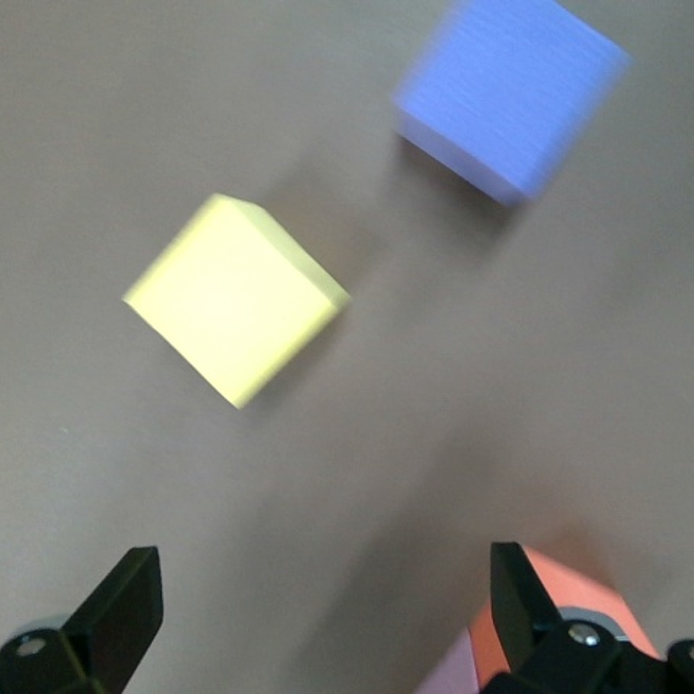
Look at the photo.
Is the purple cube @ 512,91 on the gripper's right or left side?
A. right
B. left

A

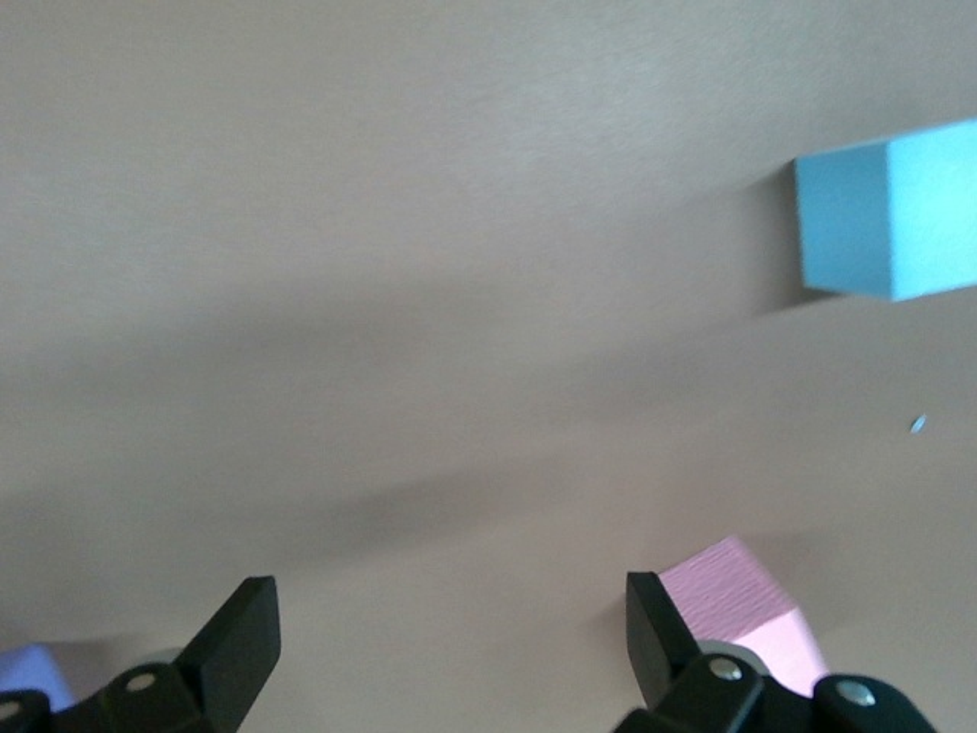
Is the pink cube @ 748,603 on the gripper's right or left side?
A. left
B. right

B

